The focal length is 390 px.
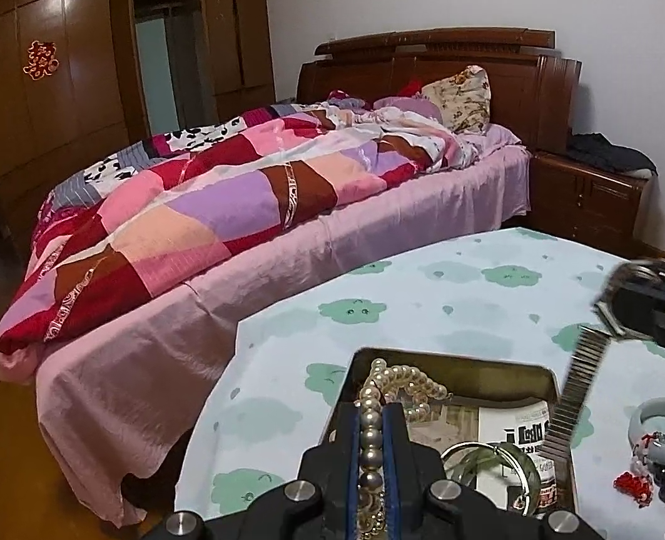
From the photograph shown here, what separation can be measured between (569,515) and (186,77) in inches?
158.42

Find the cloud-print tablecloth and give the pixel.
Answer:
(425, 279)

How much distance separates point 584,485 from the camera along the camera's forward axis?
0.192 metres

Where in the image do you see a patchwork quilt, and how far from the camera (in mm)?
(213, 210), 880 mm

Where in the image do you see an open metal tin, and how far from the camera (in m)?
(454, 363), 0.267 m

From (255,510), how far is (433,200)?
1.211 metres

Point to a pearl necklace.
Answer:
[406,379]

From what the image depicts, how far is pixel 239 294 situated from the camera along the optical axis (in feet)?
2.738

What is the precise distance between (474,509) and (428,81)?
2.224m

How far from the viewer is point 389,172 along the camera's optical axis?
1.224 meters

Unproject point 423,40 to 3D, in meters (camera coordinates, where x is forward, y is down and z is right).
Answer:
(1.960, -1.386, 0.499)

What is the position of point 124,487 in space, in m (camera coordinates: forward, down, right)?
(0.763, 0.529, -0.549)

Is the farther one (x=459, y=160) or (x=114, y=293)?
(x=459, y=160)

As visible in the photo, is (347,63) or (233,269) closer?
(233,269)

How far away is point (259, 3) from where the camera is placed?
9.828ft

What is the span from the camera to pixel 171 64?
11.045ft

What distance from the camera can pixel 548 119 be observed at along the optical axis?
4.936ft

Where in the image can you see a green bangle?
[492, 460]

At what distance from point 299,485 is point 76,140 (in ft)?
10.917

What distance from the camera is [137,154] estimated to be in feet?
5.805

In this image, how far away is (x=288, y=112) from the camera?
7.257 feet

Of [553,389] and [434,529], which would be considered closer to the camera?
[434,529]
